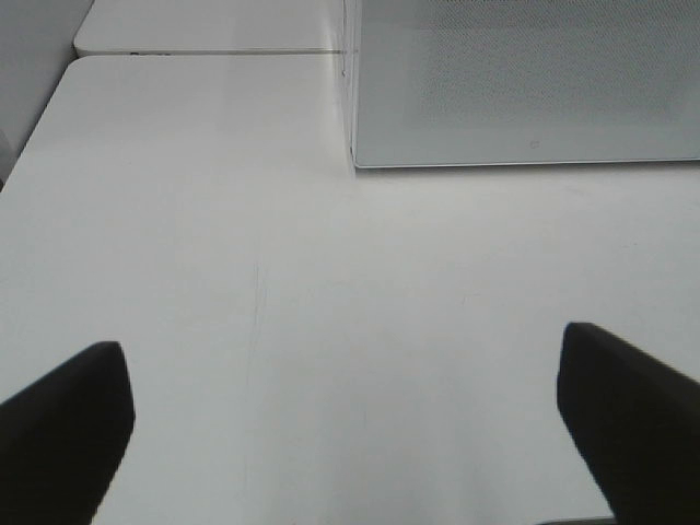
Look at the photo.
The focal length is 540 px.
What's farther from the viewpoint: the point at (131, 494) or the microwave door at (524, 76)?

The microwave door at (524, 76).

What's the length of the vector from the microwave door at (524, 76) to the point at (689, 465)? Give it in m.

0.449 metres.

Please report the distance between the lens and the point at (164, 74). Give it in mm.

673 millimetres.

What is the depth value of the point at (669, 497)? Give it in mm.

86 millimetres.

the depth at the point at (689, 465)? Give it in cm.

8.1 centimetres.

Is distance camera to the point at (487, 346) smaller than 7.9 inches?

Nope.

